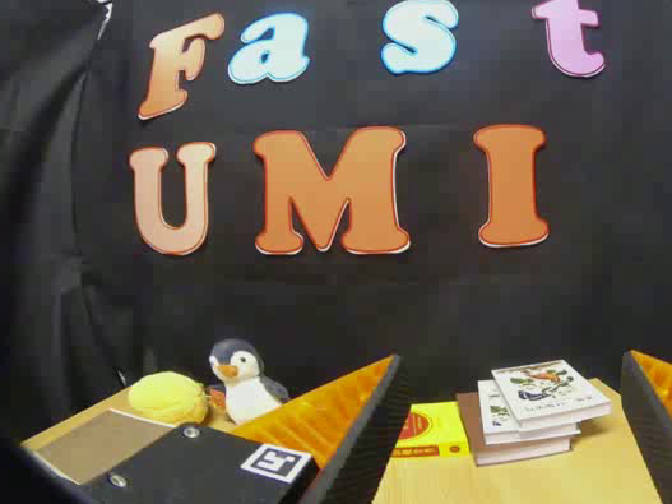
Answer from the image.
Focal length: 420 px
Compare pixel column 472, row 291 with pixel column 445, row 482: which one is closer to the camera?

Pixel column 445, row 482, by the look of it.

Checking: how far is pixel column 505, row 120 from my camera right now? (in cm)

88.6 cm, roughly.

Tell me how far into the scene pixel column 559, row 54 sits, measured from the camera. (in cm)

The depth is 85.1 cm.

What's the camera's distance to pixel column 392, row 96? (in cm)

Pixel column 392, row 96 sits about 94.6 cm away.

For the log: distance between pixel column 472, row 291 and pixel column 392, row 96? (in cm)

I get 56.6 cm.

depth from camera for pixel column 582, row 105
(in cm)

Roughly 84.0 cm from the viewpoint.

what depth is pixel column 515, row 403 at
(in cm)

Estimated at 59.6 cm.

